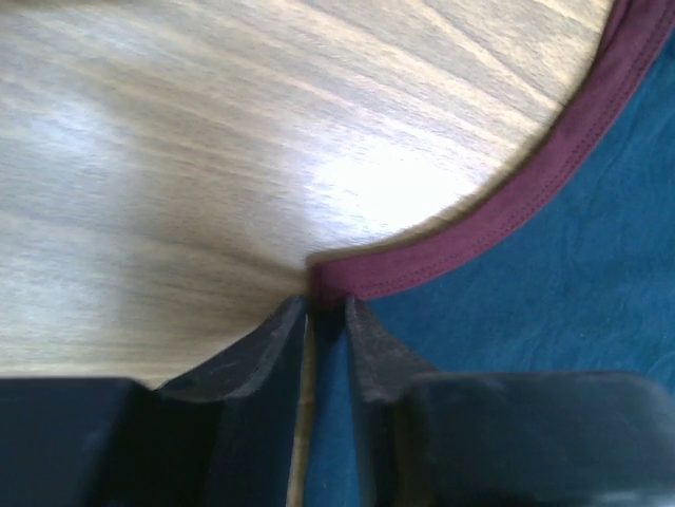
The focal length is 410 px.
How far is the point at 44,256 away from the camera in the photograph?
0.119 metres

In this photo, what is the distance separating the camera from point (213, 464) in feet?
0.168

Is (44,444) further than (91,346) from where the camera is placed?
No

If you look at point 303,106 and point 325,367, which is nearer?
point 303,106

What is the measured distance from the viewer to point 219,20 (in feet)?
0.385

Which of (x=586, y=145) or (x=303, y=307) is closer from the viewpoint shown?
(x=303, y=307)

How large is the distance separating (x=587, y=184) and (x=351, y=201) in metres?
0.110

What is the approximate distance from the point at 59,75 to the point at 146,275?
0.060 m

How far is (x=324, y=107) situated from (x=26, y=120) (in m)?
0.084

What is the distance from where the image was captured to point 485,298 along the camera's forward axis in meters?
0.179

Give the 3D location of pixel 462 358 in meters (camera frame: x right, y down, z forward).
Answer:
(0.054, 0.044, 0.181)

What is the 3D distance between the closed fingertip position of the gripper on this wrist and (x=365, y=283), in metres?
0.019

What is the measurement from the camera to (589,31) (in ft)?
0.532

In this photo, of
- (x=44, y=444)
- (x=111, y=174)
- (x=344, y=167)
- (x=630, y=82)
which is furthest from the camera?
(x=630, y=82)

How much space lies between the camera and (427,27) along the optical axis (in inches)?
5.48

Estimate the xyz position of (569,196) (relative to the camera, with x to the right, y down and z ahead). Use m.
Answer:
(0.099, -0.027, 0.178)

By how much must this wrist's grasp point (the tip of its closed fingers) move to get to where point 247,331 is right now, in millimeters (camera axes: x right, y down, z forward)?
(-28, 10, 0)

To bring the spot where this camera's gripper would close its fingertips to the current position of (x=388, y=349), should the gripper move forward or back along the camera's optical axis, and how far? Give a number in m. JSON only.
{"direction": "back", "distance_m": 0.056}

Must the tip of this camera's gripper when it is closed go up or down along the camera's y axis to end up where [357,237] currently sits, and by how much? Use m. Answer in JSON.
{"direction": "up", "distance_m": 0.024}

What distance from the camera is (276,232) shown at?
5.60 inches

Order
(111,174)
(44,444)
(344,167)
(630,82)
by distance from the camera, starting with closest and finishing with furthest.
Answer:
(44,444), (111,174), (344,167), (630,82)

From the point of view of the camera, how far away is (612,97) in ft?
0.551

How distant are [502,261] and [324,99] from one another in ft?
0.332

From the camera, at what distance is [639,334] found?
0.219 metres

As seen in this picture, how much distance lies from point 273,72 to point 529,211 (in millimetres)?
117

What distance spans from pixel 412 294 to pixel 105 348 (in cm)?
11.1

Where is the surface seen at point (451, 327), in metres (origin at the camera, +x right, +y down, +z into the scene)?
(0.048, 0.029, 0.176)
